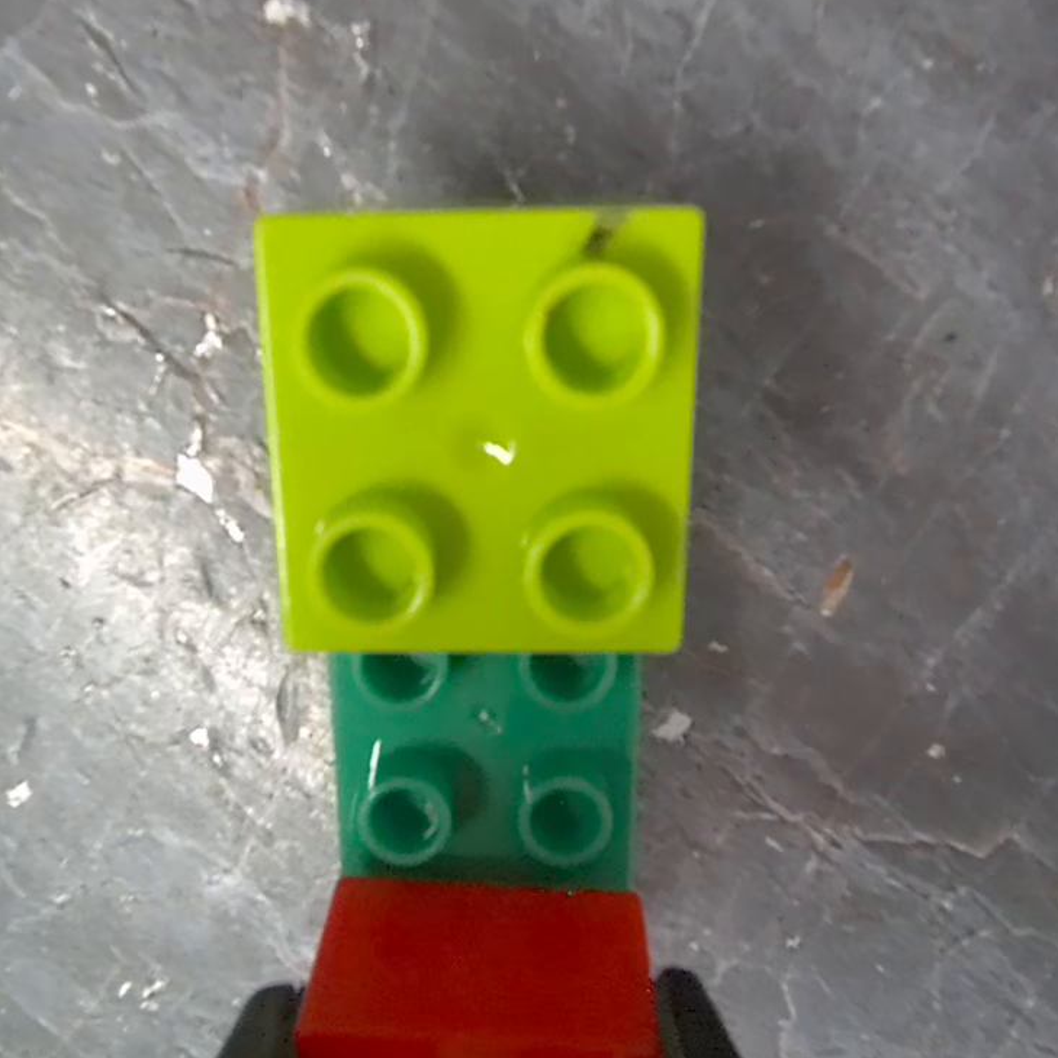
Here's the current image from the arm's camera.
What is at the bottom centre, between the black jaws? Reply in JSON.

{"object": "red block"}

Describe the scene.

A lime toy brick with four round studs sits on top of a dark green brick, over a grey, marble-patterned surface. At the bottom edge, a red block sits between two black gripper jaws, next to the dark green brick.

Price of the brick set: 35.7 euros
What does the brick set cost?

The brick set costs 35.7 euros.

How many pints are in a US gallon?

There are 8 US pints in a US gallon.

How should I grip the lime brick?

Grip it firmly by two opposite flat sides, keeping clear of the studs on top.

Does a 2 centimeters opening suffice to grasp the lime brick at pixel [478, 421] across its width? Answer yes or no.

No.

